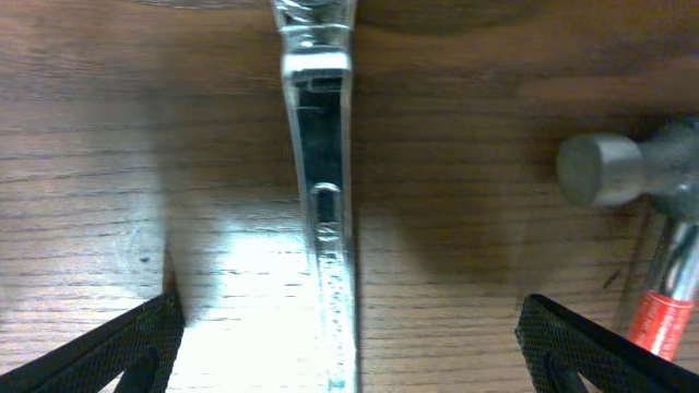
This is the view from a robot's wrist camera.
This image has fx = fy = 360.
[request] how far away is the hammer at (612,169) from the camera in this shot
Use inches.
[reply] 2.8 inches
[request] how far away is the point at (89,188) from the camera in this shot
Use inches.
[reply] 3.3 inches
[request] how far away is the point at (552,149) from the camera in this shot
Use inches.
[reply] 3.3 inches
